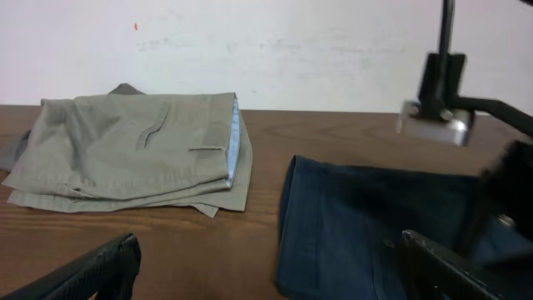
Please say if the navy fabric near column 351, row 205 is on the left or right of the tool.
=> right
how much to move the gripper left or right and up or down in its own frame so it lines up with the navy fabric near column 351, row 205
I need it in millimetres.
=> right 108 and down 149
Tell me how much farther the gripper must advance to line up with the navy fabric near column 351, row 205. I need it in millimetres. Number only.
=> 217
